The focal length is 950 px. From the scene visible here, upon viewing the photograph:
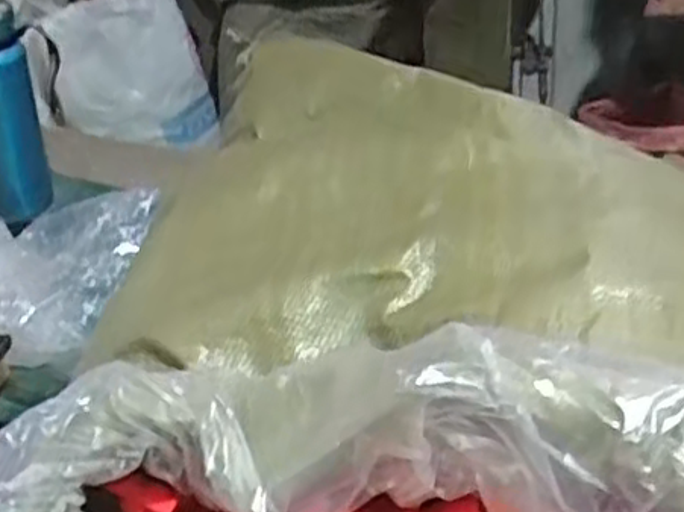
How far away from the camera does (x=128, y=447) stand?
1.530 ft

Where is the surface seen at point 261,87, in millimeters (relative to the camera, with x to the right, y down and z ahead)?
(-67, -142, 795)

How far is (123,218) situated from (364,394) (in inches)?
14.04

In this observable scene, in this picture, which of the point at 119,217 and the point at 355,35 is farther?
the point at 355,35

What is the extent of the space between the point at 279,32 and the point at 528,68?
419mm

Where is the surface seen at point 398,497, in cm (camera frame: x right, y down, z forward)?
(2.8, 12.2, 48.3)

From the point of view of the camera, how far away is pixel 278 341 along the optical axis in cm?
57.5

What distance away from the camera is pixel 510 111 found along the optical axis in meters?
0.708

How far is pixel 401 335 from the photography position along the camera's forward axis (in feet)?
1.864

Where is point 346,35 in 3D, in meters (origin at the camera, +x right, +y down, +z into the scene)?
(0.007, -0.357, 1.545)

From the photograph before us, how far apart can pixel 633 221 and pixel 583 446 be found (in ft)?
0.691

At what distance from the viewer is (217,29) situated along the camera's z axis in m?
1.463

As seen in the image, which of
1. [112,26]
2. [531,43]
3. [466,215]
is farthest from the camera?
[531,43]

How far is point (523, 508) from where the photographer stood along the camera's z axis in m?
0.452

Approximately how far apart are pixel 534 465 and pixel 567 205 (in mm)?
213

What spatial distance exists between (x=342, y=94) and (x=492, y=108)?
12.7 cm

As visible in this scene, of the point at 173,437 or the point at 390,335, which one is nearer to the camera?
the point at 173,437

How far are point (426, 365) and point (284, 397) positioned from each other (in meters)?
0.103

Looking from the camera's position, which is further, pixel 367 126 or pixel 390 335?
pixel 367 126

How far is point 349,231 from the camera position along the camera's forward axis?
59.9 centimetres

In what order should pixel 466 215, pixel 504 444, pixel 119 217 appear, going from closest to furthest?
1. pixel 504 444
2. pixel 466 215
3. pixel 119 217

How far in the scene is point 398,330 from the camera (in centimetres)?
57.1

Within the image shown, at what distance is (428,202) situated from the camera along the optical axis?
0.628 metres
